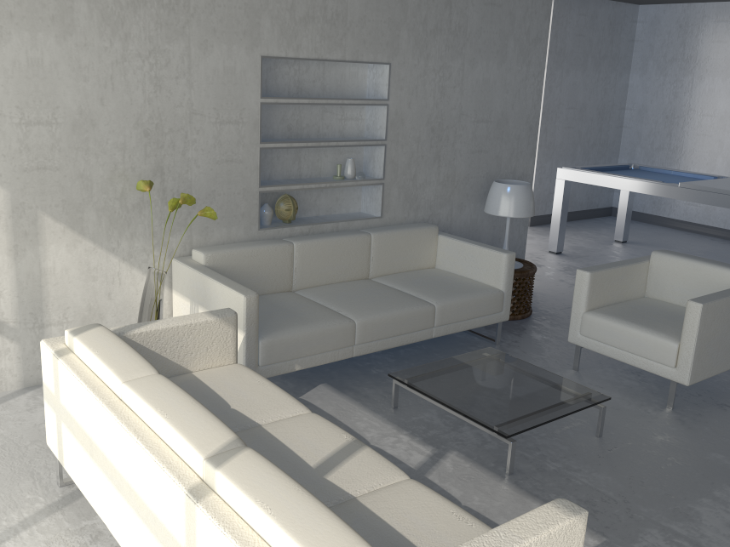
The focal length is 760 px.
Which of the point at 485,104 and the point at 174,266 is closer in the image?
the point at 174,266

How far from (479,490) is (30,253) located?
2373mm

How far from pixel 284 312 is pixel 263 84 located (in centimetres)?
143

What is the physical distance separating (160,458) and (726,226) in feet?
25.7

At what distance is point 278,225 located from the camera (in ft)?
15.0

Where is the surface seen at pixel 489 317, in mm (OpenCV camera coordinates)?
(755, 269, 4599)

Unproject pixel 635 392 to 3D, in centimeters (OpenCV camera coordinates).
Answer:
(147, 65, 412)

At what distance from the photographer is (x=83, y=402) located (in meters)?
2.47

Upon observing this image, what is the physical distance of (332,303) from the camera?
4.16 metres

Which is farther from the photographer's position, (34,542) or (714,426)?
(714,426)

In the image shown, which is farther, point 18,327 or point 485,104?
point 485,104

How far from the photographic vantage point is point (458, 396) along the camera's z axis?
349 cm

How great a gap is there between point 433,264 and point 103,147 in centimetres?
227

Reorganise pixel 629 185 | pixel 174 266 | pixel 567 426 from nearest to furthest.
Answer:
pixel 567 426, pixel 174 266, pixel 629 185

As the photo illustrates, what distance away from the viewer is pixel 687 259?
438cm

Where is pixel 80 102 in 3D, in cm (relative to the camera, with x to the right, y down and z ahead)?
(-137, -82, 362)

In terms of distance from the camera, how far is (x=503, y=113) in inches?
215

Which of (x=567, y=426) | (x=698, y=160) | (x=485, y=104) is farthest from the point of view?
(x=698, y=160)

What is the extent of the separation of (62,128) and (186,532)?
2.38 meters

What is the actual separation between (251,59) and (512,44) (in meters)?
2.11

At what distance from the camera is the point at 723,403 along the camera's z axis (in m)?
4.04

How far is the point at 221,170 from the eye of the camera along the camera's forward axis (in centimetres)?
417

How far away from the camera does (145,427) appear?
2195 millimetres
